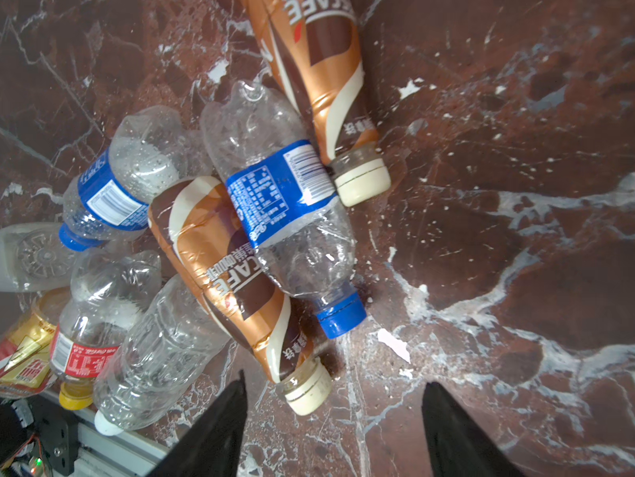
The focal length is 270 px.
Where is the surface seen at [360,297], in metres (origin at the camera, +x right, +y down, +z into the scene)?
(0.031, 0.039, 0.189)

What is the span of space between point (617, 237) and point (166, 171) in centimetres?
26.8

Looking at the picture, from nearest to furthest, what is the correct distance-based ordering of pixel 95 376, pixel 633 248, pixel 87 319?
pixel 633 248, pixel 87 319, pixel 95 376

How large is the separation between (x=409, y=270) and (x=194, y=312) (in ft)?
0.48

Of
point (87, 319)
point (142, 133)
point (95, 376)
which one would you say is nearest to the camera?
point (142, 133)

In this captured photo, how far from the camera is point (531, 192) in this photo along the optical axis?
0.15m

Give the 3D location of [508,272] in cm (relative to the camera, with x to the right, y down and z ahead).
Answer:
(11.3, 1.9, 15.3)

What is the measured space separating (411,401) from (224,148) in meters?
0.20

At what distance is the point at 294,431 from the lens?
0.22m

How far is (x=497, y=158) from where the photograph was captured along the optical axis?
0.15 m

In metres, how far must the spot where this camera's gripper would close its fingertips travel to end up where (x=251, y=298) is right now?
0.09

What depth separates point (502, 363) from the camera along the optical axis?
6.16 inches

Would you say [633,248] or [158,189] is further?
[158,189]

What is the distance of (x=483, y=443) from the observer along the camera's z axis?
0.06m

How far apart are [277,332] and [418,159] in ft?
0.46

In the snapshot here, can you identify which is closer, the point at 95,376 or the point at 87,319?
the point at 87,319

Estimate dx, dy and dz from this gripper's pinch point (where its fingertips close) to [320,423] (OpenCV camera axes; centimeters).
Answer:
(-0.1, 8.3, 11.4)

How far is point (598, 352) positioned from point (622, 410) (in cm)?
3.0

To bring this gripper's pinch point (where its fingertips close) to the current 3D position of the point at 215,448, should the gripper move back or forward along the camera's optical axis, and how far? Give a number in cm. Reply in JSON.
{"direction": "back", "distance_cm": 2.2}

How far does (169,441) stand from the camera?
275 mm

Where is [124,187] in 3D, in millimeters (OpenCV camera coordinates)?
(-133, -33, 194)

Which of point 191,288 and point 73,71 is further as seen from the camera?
point 73,71

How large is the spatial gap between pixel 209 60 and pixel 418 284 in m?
0.24

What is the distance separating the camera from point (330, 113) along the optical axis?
14.9cm

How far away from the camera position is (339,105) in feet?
0.48

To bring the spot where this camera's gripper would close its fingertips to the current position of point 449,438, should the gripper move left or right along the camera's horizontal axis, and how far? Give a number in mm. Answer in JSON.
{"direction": "right", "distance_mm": 32}

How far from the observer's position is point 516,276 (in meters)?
0.15
